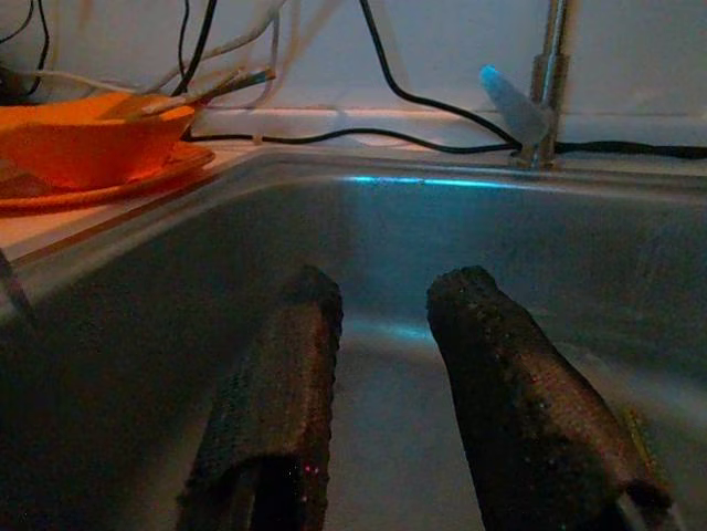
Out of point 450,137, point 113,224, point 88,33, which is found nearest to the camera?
point 113,224

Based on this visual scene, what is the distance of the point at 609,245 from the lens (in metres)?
0.349

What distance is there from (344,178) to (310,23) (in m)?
0.170

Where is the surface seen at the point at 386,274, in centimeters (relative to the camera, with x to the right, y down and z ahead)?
(3.3, 1.2, 42.3)

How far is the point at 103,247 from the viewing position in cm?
27.7

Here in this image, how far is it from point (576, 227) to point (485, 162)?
0.331 ft

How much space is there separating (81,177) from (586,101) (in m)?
0.435

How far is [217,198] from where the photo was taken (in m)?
0.360

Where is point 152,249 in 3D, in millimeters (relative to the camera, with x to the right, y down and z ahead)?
(-132, -9, 297)

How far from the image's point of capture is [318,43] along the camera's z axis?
45.1cm

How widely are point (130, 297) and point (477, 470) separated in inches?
10.24

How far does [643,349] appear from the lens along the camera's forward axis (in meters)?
0.363

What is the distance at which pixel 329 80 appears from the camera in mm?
467

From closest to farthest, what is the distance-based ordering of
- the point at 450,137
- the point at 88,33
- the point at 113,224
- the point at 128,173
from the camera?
the point at 113,224
the point at 128,173
the point at 450,137
the point at 88,33

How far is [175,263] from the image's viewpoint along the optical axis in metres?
0.313

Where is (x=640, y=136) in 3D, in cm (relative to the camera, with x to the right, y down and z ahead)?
(25.6, -11.2, 39.2)

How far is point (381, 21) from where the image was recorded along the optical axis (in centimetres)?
41.6

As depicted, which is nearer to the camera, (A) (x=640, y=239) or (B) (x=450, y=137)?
(A) (x=640, y=239)

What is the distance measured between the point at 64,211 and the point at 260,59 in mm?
258

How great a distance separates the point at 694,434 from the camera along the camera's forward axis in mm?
332

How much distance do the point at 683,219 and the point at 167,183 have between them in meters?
0.399

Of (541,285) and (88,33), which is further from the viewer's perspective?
(88,33)

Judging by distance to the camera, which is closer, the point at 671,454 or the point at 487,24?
the point at 671,454
